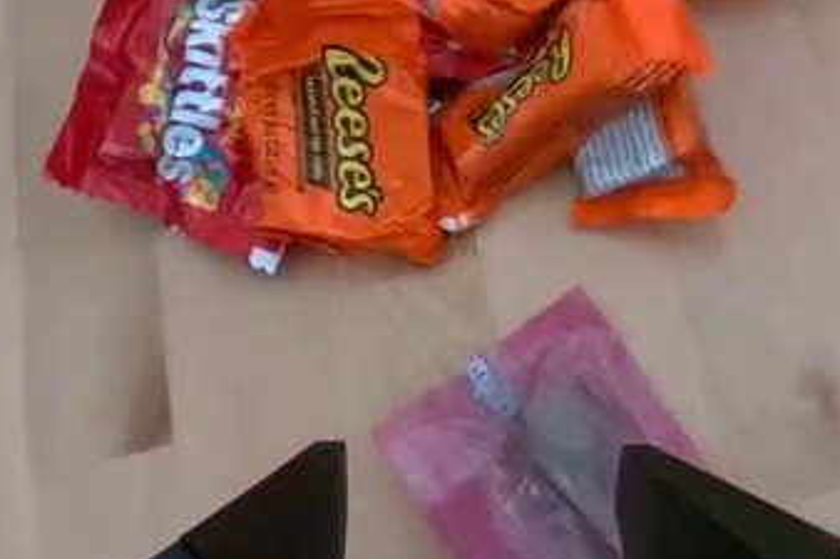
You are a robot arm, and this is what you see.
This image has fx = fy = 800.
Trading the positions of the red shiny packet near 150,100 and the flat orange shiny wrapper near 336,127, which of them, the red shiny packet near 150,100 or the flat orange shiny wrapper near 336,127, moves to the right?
The red shiny packet
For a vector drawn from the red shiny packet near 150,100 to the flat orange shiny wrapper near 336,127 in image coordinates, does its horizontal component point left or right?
Right
